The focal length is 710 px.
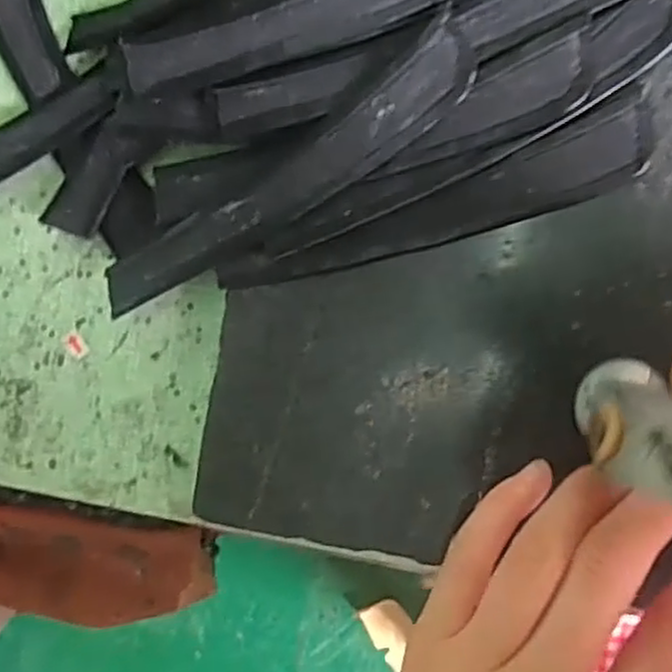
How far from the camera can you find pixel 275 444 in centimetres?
26.0

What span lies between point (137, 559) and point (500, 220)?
202 millimetres

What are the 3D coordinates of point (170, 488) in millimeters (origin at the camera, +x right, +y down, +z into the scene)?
(-64, 60, 296)

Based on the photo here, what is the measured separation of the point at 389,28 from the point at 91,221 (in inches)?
5.51

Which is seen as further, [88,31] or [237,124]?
[88,31]

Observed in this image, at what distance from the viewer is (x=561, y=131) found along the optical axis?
229 mm

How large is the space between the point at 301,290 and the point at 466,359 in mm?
64

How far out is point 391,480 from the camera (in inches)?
9.89

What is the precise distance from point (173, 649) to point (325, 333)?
993 millimetres

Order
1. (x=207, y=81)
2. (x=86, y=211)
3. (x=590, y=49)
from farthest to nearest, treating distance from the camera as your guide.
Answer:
(x=86, y=211) → (x=207, y=81) → (x=590, y=49)

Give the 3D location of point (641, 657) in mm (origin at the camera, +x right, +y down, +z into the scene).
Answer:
(84, 88, 190)

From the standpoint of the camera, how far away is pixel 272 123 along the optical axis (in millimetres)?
250

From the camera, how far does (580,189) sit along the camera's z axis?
230 mm

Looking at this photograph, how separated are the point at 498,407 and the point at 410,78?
116 mm

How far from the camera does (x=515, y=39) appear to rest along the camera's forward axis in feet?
0.750

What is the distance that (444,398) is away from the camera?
0.246 m

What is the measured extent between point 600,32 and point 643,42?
0.015 meters

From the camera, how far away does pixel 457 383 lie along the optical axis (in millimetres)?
245

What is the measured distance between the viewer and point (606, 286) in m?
0.232

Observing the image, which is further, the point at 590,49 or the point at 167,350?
the point at 167,350

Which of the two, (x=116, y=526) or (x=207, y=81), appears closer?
(x=207, y=81)

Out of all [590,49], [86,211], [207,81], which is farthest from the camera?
[86,211]

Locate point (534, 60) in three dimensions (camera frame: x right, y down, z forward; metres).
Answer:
(0.066, -0.092, 0.227)
